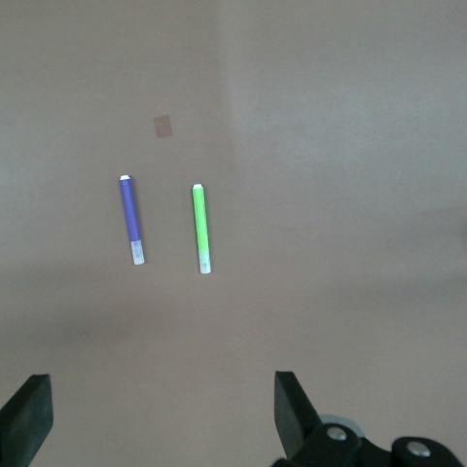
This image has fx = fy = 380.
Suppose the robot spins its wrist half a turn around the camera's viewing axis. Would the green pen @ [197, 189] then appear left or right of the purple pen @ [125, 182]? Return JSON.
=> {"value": "left"}
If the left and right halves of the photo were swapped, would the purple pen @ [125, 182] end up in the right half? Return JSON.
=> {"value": "yes"}
